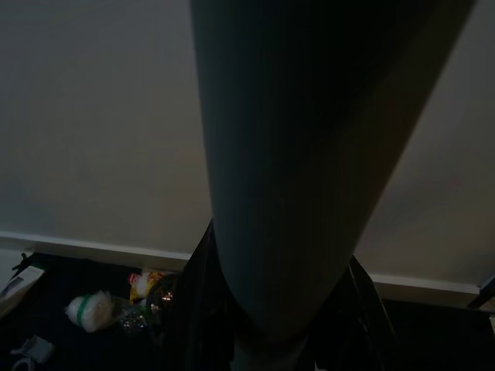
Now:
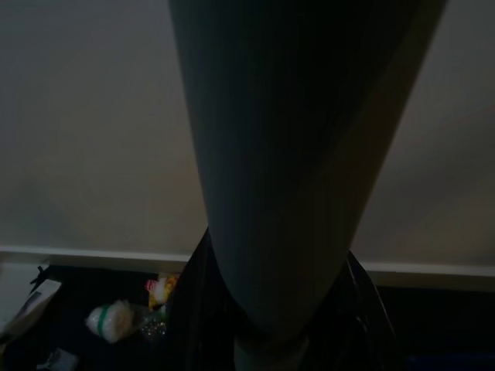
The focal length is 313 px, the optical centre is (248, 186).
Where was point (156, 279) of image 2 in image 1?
[139, 273]
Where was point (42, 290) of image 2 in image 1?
[24, 276]
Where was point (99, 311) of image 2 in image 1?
[80, 300]
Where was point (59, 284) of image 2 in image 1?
[41, 271]
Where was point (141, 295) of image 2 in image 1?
[123, 288]
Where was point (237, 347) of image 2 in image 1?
on the gripper
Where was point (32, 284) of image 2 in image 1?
[14, 270]
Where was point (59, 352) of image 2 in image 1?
[35, 339]
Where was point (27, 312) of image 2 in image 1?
[7, 297]
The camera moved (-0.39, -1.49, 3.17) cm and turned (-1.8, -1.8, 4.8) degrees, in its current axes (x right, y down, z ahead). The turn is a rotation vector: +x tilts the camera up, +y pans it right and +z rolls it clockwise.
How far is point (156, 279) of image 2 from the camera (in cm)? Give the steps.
In image 1: (139, 273)
Lens distortion: small
Without the rotation = (139, 273) rotated by (1.8, 1.8, -4.8) degrees = (158, 270)
Parallax in y = 270 - 279 = -9 px, too small to triangulate
Estimated depth ≈ 82.4 cm
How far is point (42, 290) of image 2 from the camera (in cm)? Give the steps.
In image 1: (24, 276)
Lens distortion: small
Without the rotation = (24, 276) rotated by (1.8, 1.8, -4.8) degrees = (48, 281)
Parallax in y = 281 - 290 = -9 px, too small to triangulate
Estimated depth ≈ 83.3 cm
